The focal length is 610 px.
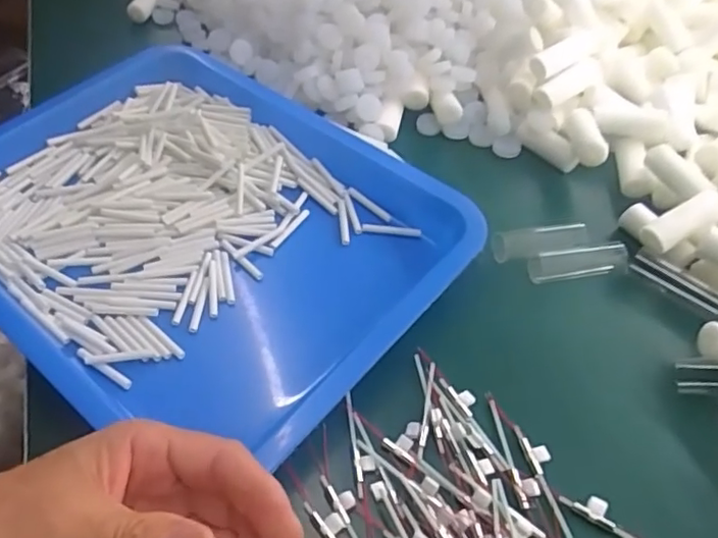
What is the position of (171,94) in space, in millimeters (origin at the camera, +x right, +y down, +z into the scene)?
(-152, -142, 485)

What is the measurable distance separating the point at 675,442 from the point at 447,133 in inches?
10.75

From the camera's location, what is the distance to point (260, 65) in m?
0.514

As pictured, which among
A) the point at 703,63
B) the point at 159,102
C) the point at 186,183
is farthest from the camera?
the point at 703,63

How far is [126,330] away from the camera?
357 mm

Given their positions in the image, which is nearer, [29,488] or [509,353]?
[29,488]

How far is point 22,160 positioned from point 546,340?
39.2 cm

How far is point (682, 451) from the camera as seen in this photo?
35.6cm

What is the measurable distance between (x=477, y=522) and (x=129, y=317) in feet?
0.744

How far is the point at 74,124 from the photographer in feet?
1.523

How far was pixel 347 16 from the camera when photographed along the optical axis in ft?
1.655

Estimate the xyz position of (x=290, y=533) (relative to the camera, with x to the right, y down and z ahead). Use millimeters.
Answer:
(-23, 87, 200)

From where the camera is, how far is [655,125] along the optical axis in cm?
47.7

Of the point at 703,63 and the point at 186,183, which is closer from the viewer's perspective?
the point at 186,183

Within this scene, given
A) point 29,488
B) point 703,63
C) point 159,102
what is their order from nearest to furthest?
point 29,488 → point 159,102 → point 703,63

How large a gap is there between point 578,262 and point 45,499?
33.7 centimetres

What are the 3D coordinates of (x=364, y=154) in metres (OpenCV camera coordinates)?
(0.004, -0.081, 0.435)

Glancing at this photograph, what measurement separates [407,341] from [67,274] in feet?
0.725

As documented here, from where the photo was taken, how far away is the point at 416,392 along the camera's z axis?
0.351 m

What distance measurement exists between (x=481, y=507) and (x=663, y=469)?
0.387ft

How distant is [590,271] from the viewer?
0.412m

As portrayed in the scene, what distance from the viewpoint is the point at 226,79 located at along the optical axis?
0.488 meters

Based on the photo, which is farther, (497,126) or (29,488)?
(497,126)
